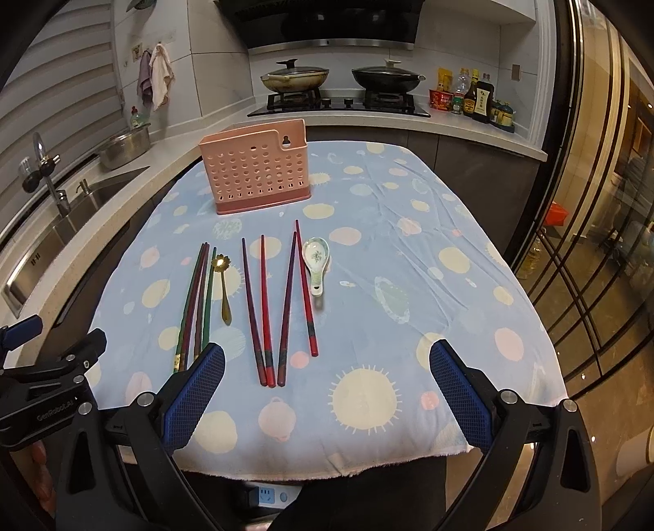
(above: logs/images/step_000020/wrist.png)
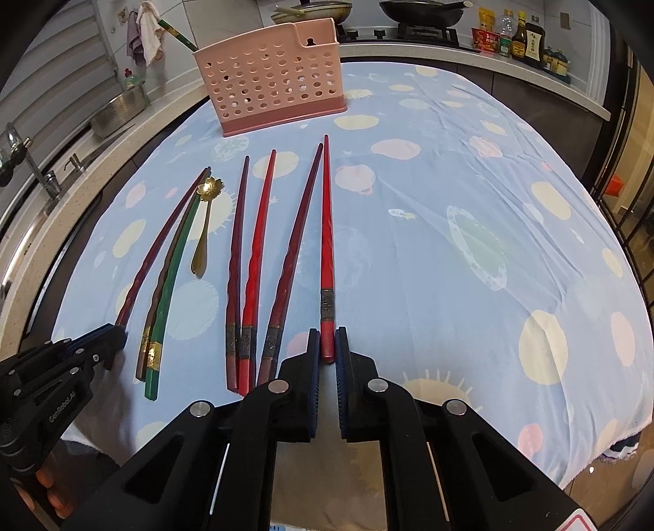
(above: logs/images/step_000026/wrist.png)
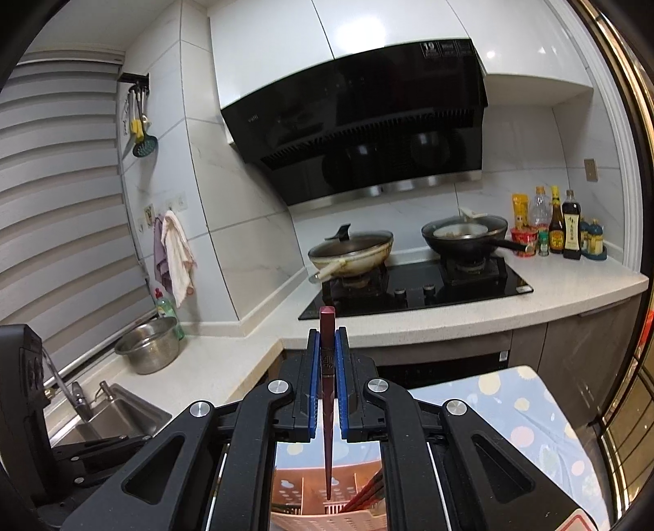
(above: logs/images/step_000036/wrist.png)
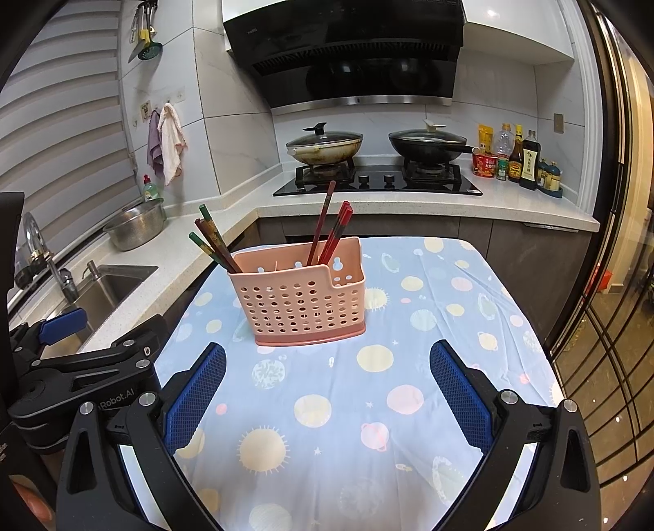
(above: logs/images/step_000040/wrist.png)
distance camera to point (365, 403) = 30.2cm.
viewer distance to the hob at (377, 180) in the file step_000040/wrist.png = 93.2cm.
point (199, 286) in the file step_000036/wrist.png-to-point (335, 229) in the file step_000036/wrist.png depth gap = 41.0cm.
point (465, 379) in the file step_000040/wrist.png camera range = 7.4cm.
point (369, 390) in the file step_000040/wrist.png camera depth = 31.7cm.
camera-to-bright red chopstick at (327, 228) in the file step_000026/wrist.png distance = 17.4cm.
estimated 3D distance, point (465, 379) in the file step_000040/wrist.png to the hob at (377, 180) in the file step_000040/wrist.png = 96.0cm.
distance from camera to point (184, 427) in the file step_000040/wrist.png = 6.0cm.
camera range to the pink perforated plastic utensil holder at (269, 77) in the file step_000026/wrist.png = 24.5cm.
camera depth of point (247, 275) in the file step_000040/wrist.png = 31.8cm.
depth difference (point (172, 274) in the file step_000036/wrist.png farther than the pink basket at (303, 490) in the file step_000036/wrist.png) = 50.6cm.
